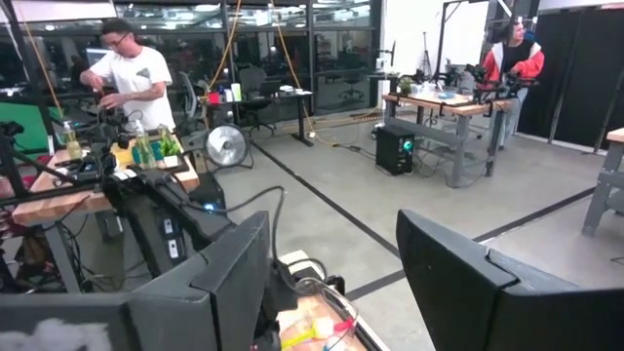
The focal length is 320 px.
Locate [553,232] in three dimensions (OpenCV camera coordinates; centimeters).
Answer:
(195.5, 48.4, 252.2)

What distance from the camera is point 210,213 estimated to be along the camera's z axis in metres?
0.556

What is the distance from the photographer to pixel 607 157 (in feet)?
7.498

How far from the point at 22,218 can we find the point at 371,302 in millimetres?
1801

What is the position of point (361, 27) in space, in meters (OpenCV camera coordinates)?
(0.872, -2.469, 5.398)

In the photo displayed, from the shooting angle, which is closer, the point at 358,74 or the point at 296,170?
the point at 296,170

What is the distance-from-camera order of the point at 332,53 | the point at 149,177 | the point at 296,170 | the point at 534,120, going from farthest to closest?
the point at 332,53 → the point at 534,120 → the point at 296,170 → the point at 149,177

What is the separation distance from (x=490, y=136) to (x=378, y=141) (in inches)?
47.18

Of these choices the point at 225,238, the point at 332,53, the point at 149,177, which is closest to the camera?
the point at 225,238

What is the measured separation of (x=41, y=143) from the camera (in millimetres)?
2233

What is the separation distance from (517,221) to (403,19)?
3.620 meters

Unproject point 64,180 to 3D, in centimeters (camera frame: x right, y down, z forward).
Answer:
(-119.3, 4.2, 152.6)

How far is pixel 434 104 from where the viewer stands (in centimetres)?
319.2

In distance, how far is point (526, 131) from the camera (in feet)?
15.439

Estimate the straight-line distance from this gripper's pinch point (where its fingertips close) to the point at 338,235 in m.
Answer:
2.544

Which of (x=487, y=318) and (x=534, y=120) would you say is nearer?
(x=487, y=318)

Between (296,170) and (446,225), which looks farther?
(296,170)

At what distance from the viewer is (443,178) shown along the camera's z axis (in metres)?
3.520

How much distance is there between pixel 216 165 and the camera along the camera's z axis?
3.592 m

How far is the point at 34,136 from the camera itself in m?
2.257

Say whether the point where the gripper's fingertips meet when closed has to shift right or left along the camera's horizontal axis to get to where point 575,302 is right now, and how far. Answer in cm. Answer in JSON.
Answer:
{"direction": "right", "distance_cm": 2.8}

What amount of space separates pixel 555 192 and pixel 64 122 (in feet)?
13.599

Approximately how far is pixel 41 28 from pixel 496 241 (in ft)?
18.393

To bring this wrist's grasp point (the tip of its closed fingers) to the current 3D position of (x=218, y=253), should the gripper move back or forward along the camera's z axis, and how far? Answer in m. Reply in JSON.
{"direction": "back", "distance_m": 0.036}

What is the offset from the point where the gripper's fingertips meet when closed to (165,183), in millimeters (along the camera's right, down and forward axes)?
(-270, 2, 458)

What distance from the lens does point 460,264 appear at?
7.0 centimetres

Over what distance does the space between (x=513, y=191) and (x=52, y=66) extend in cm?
558.1
